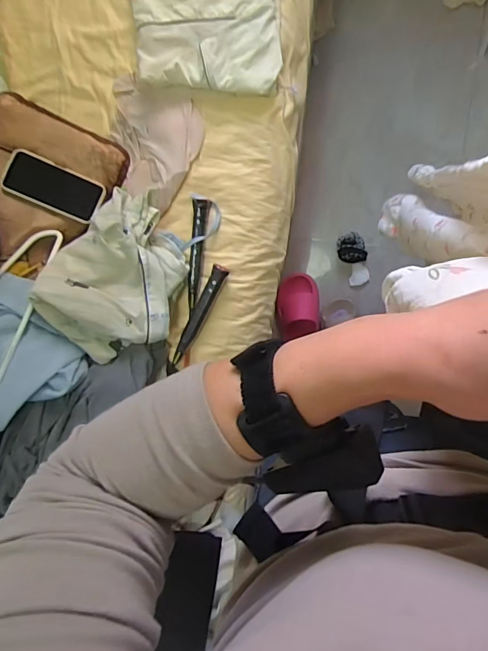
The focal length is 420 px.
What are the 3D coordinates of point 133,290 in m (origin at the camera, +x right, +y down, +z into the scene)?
(-0.193, -0.066, 0.770)

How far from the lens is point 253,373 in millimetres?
236

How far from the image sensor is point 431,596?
0.624 feet

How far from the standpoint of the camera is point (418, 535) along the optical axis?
26.3 centimetres

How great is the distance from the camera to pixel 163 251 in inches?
30.83

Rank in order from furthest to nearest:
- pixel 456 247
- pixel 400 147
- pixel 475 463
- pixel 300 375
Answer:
pixel 400 147 → pixel 456 247 → pixel 475 463 → pixel 300 375

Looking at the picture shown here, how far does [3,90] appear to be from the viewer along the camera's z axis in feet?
2.742

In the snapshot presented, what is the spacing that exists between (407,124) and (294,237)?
445 mm

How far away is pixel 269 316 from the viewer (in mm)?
853

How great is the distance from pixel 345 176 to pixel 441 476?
100.0 centimetres

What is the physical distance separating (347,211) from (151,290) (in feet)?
2.163

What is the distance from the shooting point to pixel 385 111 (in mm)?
1124

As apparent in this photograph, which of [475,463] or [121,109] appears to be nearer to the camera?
[475,463]

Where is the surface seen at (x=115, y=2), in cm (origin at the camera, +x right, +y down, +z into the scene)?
(-24.2, -61.6, 78.3)

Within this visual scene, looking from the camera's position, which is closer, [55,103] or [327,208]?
[55,103]

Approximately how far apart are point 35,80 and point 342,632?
100.3 centimetres

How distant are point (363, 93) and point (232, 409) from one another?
1.191m

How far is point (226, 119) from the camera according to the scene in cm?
76.2

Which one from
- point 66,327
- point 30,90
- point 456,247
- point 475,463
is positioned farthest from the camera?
point 30,90

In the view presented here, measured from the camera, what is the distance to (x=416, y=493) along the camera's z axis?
31.0cm

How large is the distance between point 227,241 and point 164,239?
120mm

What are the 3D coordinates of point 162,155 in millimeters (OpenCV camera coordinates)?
(-153, -326, 799)

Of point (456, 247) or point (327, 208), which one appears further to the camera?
point (327, 208)
